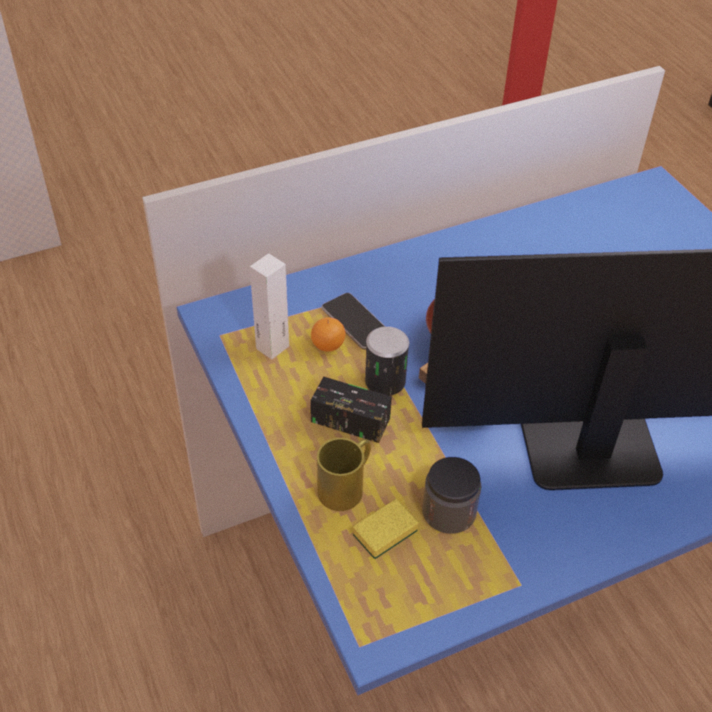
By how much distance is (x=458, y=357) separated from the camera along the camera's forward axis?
150.8cm

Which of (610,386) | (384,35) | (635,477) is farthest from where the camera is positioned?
(384,35)

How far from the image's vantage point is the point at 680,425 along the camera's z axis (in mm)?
1746

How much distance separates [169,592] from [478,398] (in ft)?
4.205

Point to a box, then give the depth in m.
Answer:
[270, 305], 1.738 m

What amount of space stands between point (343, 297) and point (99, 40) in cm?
296.5

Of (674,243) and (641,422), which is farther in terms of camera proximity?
(674,243)

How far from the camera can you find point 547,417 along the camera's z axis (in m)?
1.631

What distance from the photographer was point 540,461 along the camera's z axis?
167.5 centimetres

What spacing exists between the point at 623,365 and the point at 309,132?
2.649 metres

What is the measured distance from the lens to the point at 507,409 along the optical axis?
5.275 ft

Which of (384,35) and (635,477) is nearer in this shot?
(635,477)

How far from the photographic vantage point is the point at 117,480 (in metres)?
2.769

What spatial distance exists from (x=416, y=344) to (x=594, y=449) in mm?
394

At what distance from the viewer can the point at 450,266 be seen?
137.1 cm

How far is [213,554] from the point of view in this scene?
261.4 cm

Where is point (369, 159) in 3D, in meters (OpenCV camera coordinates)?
(0.026, -0.393, 1.986)

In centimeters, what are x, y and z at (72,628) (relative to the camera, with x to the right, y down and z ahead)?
(-70.2, 67.5, 246.3)

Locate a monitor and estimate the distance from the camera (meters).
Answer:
[573,356], 1.525 meters
